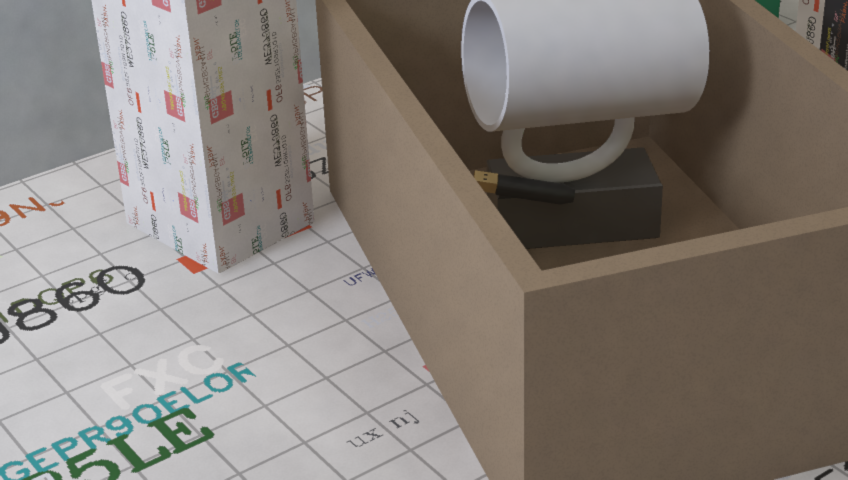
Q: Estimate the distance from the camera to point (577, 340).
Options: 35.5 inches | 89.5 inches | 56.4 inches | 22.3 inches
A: 22.3 inches
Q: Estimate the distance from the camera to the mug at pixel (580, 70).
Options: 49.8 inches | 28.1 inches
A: 28.1 inches
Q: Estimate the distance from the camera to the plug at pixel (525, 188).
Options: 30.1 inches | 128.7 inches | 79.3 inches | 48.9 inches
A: 30.1 inches
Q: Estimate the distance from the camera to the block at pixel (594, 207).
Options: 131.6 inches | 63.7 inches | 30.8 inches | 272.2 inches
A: 30.8 inches
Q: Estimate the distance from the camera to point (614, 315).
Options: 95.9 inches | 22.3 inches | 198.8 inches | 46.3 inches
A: 22.3 inches
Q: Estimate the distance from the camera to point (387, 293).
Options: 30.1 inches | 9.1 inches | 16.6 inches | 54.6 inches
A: 30.1 inches
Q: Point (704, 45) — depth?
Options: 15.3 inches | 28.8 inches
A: 28.8 inches
